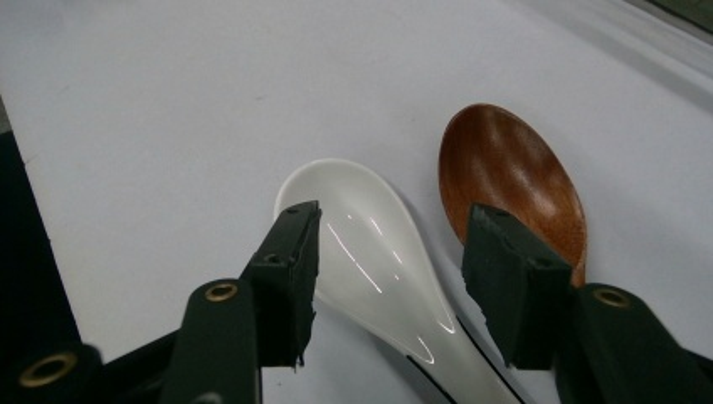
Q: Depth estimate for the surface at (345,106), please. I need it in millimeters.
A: 161 millimeters
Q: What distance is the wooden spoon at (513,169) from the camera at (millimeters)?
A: 123 millimeters
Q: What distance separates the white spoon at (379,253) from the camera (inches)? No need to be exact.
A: 5 inches
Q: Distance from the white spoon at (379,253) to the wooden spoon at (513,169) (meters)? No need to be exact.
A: 0.05 meters
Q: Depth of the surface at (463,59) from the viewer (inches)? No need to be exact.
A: 6 inches
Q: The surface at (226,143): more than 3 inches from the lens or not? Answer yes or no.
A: yes
